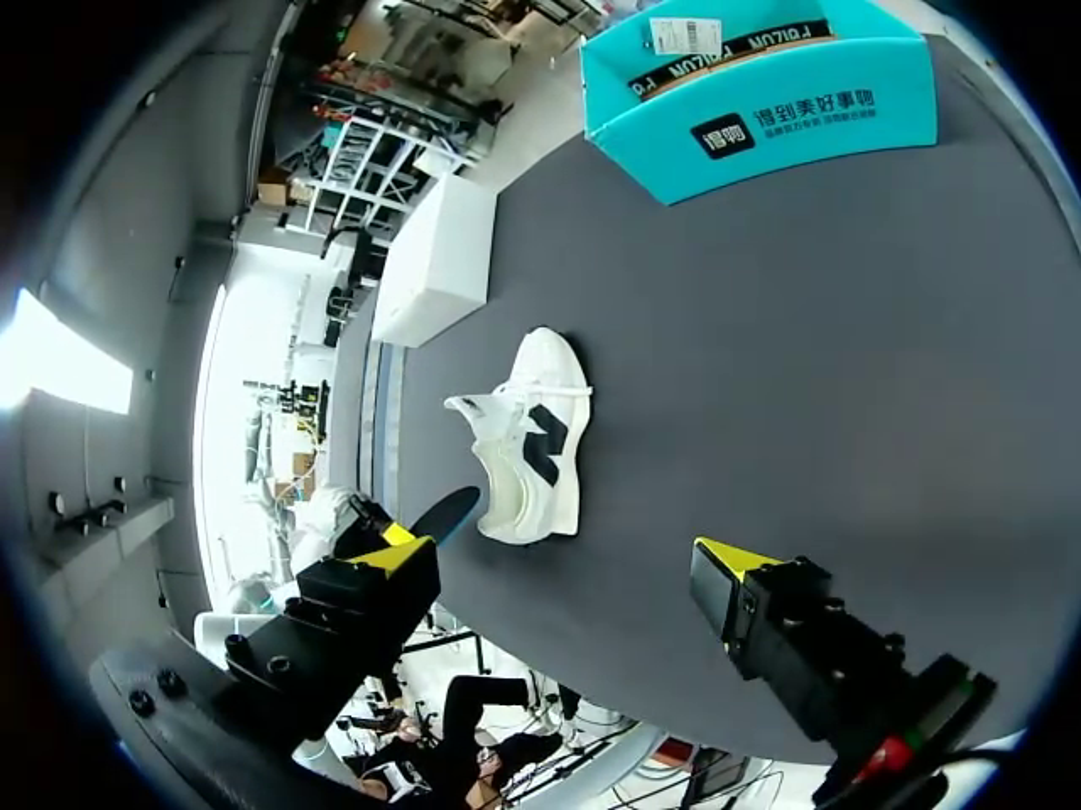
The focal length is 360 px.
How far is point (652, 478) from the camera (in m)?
0.388
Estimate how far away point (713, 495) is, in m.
0.334
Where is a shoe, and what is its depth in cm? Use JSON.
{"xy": [531, 422], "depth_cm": 42.9}
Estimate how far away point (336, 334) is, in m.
3.290
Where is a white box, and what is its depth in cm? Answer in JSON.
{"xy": [433, 282], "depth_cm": 59.2}
